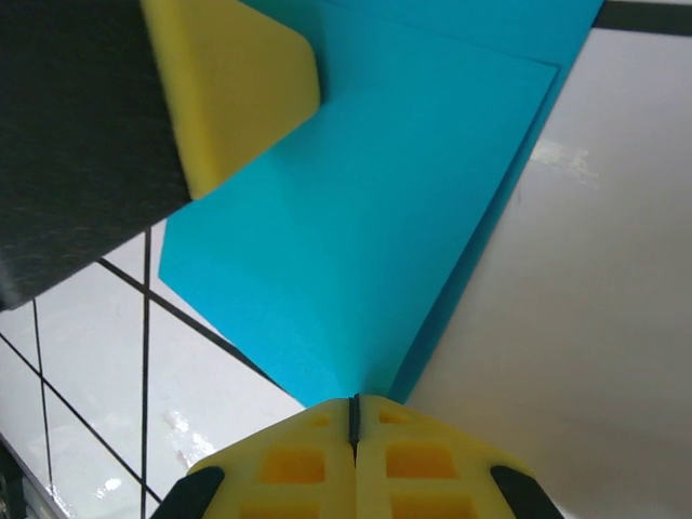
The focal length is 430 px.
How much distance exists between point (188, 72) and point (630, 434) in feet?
0.316

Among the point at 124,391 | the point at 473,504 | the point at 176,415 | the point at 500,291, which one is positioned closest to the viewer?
the point at 473,504

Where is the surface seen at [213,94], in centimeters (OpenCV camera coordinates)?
(-2.1, -2.7, 6.9)

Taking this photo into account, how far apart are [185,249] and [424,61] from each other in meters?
0.093

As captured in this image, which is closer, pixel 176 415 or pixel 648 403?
pixel 648 403

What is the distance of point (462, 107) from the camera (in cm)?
7.9

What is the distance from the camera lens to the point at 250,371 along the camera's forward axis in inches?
5.21

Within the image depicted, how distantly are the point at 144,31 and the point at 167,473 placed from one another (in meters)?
0.176

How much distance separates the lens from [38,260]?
6.6 centimetres

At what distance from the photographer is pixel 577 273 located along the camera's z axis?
2.94 inches

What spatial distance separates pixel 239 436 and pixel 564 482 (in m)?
0.100

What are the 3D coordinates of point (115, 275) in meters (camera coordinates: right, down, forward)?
(-0.091, 0.004, 0.167)

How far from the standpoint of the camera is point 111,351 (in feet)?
0.603

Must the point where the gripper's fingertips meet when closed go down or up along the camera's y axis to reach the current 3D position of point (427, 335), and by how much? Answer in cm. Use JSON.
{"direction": "up", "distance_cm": 1.9}

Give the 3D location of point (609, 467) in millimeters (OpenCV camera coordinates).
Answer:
(49, 38, 79)

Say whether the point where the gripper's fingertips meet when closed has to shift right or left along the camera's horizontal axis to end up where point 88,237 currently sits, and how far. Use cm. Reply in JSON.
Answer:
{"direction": "left", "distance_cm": 4.3}

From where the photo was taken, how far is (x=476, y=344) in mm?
88

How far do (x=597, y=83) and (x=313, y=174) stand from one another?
0.060m

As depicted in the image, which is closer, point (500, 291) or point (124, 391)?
point (500, 291)

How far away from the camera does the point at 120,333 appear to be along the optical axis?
0.576 feet

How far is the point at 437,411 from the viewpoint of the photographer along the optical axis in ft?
0.320

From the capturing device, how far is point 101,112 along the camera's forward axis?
6.3cm

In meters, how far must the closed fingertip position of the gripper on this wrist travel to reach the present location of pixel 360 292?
0.029

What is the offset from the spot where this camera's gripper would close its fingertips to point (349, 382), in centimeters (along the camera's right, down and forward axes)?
(-0.1, -0.4, 1.6)

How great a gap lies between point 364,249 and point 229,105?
0.140ft

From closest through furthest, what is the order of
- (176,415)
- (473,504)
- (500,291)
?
(473,504)
(500,291)
(176,415)

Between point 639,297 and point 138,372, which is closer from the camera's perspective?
point 639,297
